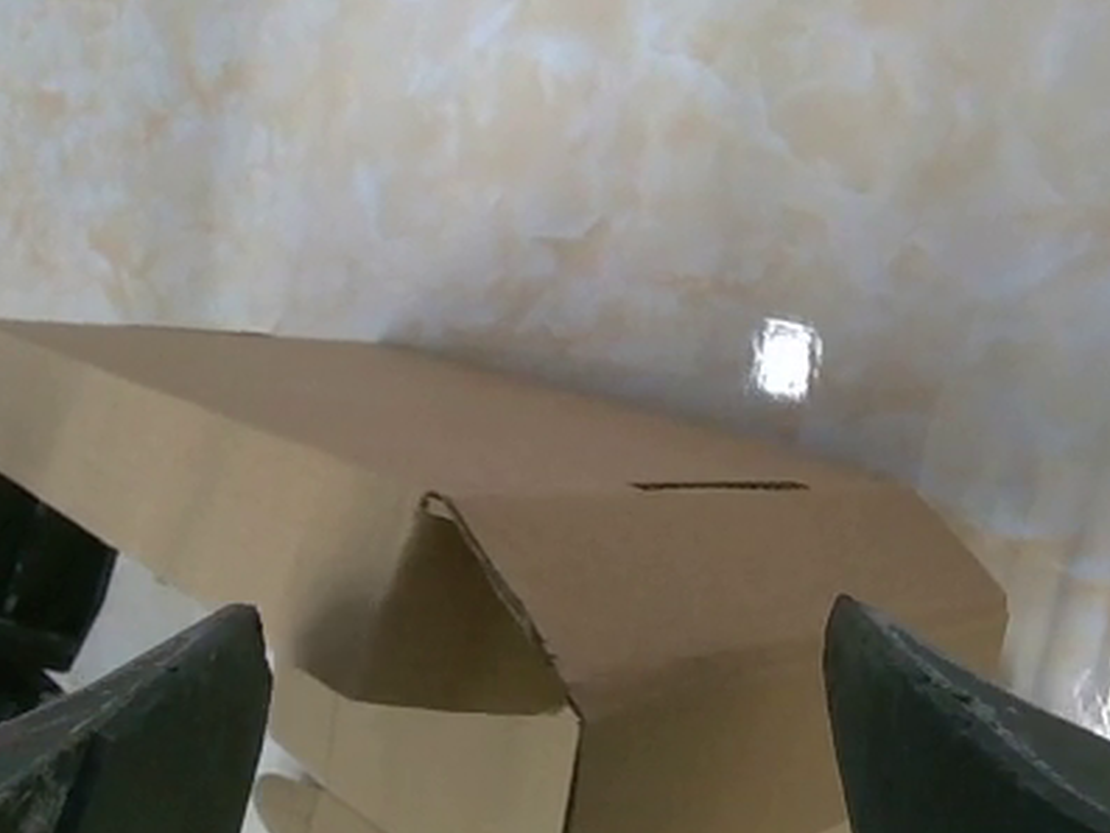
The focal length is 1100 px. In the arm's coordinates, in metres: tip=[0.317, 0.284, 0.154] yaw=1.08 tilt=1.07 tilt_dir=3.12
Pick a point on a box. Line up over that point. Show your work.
Box: pixel (605, 554)
Spot straight below the gripper: (548, 624)
Offset right in the picture ≈ -0.003 m
Offset up in the picture ≈ 0.008 m
Picture right, in the arm's axes = (cos(yaw), sin(yaw)) = (cos(1.08), sin(1.08)) = (0.471, 0.882)
Picture up, in the arm's axes = (-sin(yaw), cos(yaw)) = (-0.882, 0.471)
Move = offset right * picture right + offset up * picture up = -0.003 * (0.471, 0.882) + 0.008 * (-0.882, 0.471) = (-0.008, 0.001) m
Target = tip + move = (0.317, 0.284) + (-0.008, 0.001) = (0.309, 0.285) m
Distance to move = sqrt((-0.008)^2 + 0.001^2) = 0.008 m
Lined up before the move (within 0.02 m)? 0.008 < 0.02, so yes
